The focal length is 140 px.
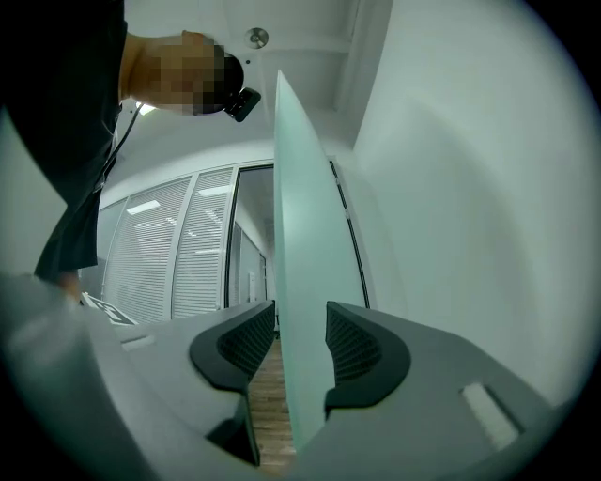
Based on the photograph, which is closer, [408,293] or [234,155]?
[408,293]

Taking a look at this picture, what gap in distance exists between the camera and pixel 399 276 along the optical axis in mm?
732

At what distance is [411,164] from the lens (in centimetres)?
56.0

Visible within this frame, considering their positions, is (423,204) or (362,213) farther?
(362,213)

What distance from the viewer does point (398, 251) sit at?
28.74 inches

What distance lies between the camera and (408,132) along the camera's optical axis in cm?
52.3

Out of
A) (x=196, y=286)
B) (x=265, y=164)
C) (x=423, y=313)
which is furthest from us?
(x=265, y=164)

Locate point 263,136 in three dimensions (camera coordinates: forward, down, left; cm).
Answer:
(118.8, -97.2, 36.4)

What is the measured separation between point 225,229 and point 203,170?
0.689m

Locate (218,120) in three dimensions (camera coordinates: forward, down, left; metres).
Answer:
(1.387, -1.520, 1.082)

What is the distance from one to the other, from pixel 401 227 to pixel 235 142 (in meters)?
1.572

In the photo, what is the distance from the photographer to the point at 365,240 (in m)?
0.814

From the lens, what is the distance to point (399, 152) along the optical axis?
62.2cm

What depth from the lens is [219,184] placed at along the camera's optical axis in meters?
0.986

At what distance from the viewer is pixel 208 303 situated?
690 mm

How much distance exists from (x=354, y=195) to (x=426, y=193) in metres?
0.481

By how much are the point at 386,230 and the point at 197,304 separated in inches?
49.77

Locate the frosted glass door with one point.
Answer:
[302,235]
